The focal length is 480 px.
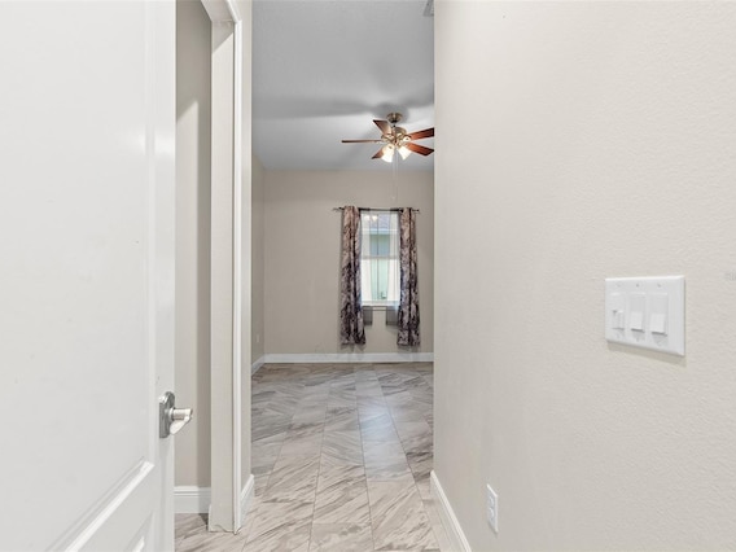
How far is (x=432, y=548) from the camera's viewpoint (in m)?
1.96

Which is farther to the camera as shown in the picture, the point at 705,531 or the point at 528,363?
the point at 528,363

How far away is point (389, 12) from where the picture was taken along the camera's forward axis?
2.88m

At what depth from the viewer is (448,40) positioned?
79.1 inches

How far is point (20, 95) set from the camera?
0.52 m

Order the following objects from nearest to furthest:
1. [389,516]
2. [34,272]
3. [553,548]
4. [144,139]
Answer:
[34,272]
[144,139]
[553,548]
[389,516]

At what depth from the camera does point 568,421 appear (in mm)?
1026

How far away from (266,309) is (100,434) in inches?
243

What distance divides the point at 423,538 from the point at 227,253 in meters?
1.48

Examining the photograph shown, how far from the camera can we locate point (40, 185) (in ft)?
1.84

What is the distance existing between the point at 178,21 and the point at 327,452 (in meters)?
2.60

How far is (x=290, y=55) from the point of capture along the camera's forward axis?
11.2ft

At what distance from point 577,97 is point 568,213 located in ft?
0.77

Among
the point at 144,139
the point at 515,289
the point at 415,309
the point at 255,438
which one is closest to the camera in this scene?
the point at 144,139

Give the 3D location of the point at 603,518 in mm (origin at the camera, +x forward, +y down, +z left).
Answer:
(900, 452, -437)

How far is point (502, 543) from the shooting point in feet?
4.58

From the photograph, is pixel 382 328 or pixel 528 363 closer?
pixel 528 363

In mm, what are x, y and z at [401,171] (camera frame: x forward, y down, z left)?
(6885, -1498, -471)

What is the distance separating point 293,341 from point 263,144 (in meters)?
2.78

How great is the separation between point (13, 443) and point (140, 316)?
35cm

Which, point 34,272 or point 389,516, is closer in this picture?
point 34,272

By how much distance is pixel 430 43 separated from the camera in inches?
128

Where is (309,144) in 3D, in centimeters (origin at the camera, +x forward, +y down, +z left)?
(557, -153, 69)
